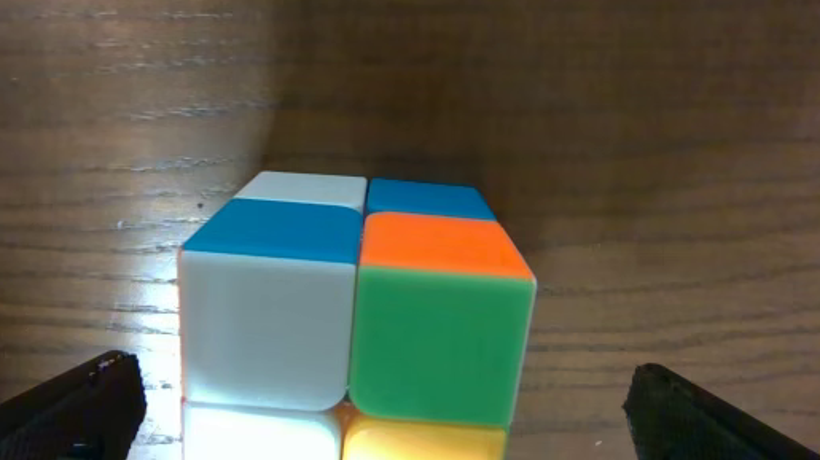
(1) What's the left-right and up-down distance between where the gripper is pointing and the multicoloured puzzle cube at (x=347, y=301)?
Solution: left: 0.4cm, up: 3.0cm
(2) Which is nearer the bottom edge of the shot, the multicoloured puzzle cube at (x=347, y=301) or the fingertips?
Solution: the fingertips
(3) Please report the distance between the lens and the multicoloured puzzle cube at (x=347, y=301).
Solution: 7.2cm
